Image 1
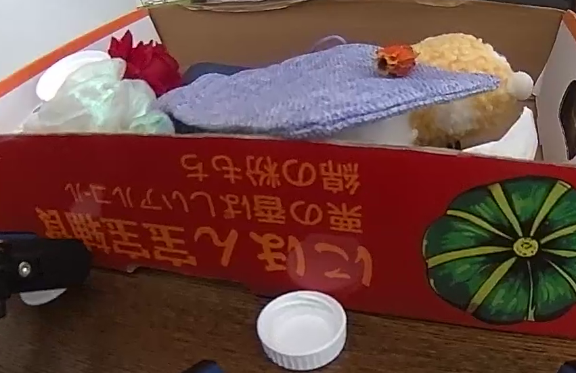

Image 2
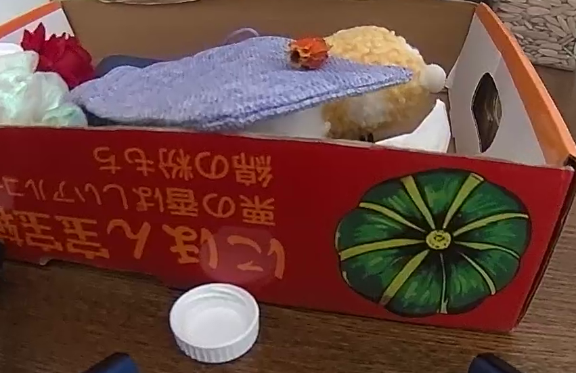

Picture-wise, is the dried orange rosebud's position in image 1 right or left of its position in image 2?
Right
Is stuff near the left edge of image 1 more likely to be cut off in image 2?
Yes
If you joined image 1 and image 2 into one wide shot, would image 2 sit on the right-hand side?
Yes
